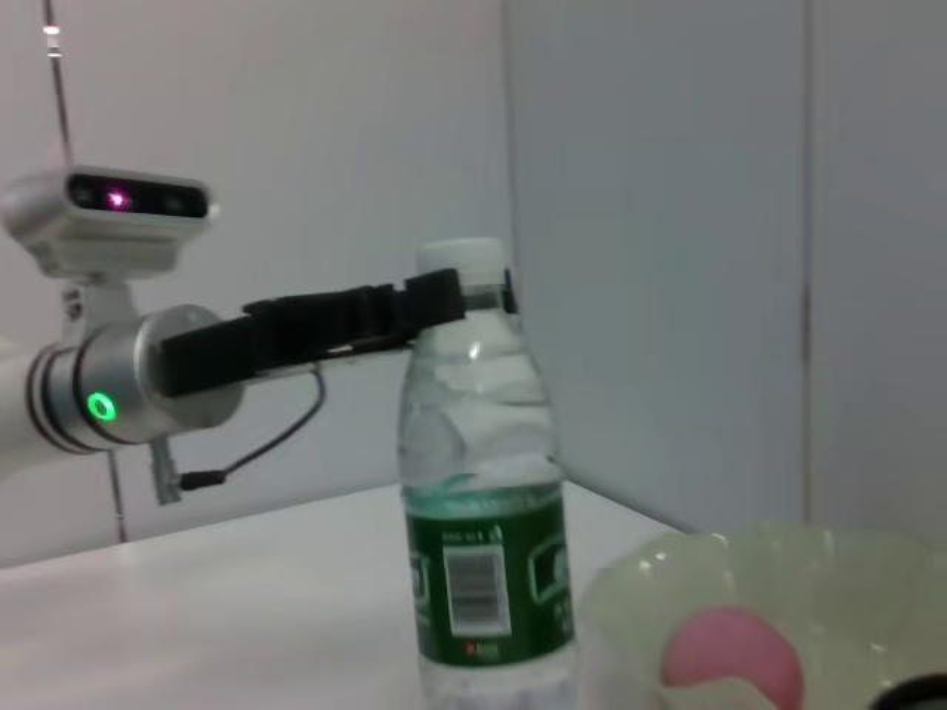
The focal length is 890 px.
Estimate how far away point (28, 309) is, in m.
0.731
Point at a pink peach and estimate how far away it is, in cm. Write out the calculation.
Location: (733, 663)
Endpoints: (670, 640), (801, 667)
Apparent size = √((801 - 670)² + (667 - 640)²) = 134 px
Physical size ≈ 6.2 cm
Distance = focal length · physical size / apparent size = 890 · 6.2 / 134 = 41.2 cm
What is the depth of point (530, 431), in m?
0.351
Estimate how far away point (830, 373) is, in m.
0.557
